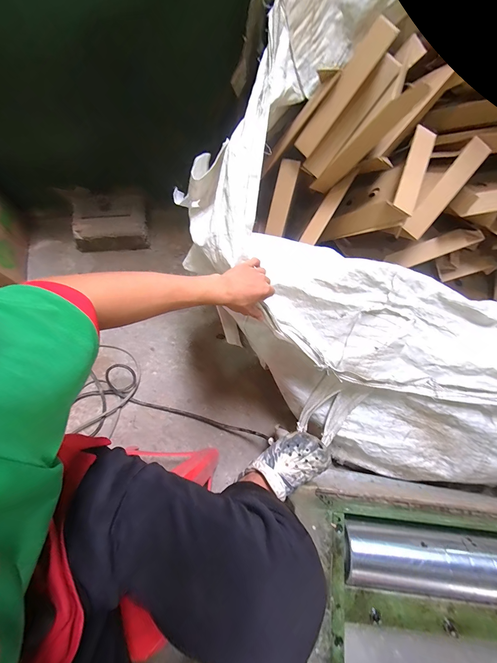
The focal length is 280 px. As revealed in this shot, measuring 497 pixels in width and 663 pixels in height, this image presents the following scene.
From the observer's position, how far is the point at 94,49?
81.9cm

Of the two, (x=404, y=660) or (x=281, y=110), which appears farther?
(x=281, y=110)

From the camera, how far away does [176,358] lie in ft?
3.53

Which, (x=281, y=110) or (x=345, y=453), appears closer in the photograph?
(x=281, y=110)

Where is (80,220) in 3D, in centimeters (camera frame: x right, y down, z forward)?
(-74.5, -49.0, 122.2)

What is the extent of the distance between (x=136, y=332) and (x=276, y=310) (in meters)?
0.69

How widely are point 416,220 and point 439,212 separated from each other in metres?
0.05

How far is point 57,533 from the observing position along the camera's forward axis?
31.8cm

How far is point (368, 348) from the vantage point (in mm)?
680

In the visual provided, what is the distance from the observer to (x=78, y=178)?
1.15 meters

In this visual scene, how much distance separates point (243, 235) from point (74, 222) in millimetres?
1078

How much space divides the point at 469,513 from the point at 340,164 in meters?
0.85

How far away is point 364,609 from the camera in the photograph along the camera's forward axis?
47.6cm

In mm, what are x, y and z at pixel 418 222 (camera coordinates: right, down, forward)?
(402, -258, 652)

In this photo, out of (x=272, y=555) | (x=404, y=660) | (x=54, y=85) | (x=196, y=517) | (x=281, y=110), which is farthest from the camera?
(x=54, y=85)

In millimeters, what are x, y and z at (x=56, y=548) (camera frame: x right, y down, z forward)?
(-218, 247, 314)

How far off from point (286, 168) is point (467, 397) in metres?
0.74

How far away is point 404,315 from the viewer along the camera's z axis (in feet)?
2.24

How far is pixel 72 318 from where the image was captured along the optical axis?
273 millimetres

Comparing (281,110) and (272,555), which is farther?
(281,110)

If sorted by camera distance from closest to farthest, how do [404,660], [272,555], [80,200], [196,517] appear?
1. [272,555]
2. [196,517]
3. [404,660]
4. [80,200]

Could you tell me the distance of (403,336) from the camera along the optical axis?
27.28 inches

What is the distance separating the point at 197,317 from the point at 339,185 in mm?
687
